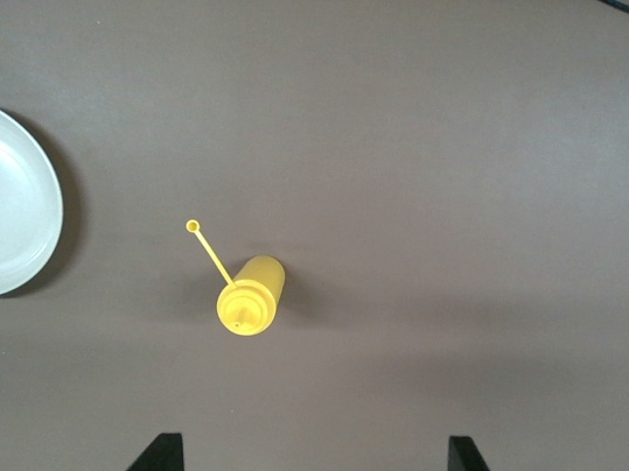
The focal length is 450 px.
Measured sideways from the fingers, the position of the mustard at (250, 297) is seven centimetres left.
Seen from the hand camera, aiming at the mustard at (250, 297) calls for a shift up.
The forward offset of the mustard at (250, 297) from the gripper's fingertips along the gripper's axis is twenty centimetres.
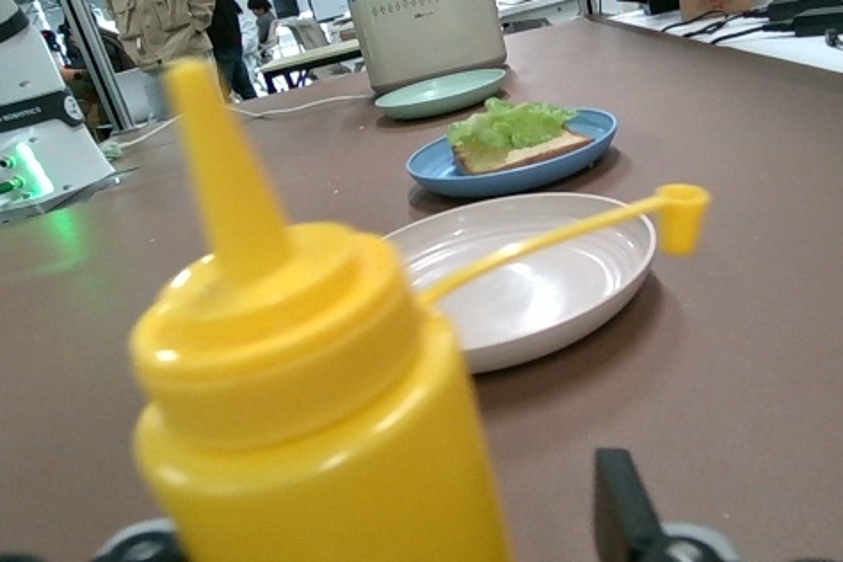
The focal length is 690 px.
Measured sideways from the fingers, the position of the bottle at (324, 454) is one centimetre left.
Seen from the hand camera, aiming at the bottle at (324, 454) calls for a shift up.
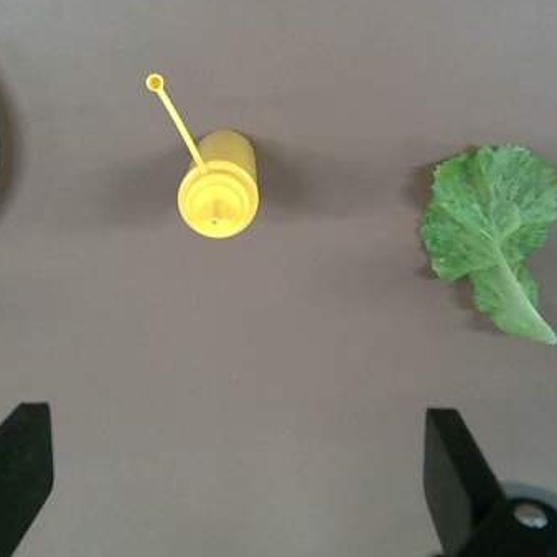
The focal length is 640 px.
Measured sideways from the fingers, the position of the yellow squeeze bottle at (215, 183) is three centimetres left.
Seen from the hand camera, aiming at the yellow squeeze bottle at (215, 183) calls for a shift up.
